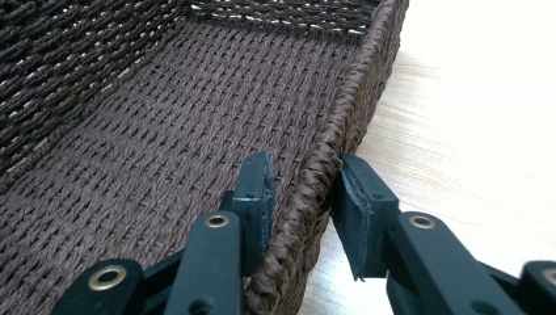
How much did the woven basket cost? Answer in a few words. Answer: Can't tell from the photo.
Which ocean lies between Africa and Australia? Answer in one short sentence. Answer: The Indian Ocean lies between Africa and Australia.
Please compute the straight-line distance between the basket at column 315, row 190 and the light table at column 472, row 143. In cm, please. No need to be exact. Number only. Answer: 19
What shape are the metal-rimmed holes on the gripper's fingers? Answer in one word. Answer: Round
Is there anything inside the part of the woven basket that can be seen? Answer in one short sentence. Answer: No, the visible part of the basket is empty.
